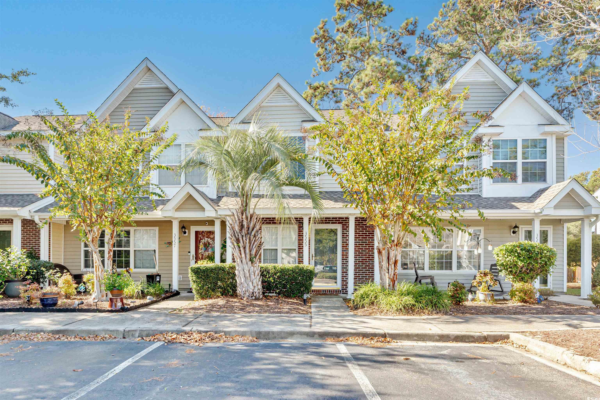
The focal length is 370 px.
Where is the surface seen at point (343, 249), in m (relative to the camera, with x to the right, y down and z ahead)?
(1.52, 1.71, 13.00)

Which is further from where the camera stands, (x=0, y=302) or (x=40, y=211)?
(x=40, y=211)

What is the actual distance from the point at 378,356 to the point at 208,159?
6.64 meters

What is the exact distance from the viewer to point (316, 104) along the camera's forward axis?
2370 cm

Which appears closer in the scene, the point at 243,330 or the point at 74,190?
the point at 243,330

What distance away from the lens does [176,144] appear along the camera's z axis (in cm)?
1369

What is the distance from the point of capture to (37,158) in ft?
44.5

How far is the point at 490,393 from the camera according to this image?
14.4 feet

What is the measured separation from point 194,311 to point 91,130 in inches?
210

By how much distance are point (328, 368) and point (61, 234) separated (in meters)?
13.0

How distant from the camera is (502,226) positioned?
13.3 meters

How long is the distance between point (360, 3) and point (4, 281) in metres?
21.9

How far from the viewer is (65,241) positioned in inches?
561

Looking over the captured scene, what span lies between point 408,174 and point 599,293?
19.5 feet

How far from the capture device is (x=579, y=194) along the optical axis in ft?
36.9

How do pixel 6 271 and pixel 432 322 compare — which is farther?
pixel 6 271

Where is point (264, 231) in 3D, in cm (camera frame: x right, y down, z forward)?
(-125, 111, 1327)

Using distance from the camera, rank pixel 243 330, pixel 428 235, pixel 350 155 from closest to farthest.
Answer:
pixel 243 330
pixel 350 155
pixel 428 235

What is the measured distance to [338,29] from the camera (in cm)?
2317

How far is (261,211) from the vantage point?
38.7ft

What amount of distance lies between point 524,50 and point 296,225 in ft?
43.9

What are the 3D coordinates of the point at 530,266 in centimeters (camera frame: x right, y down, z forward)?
(630, 181, 1021)

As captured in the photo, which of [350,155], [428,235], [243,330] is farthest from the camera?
[428,235]
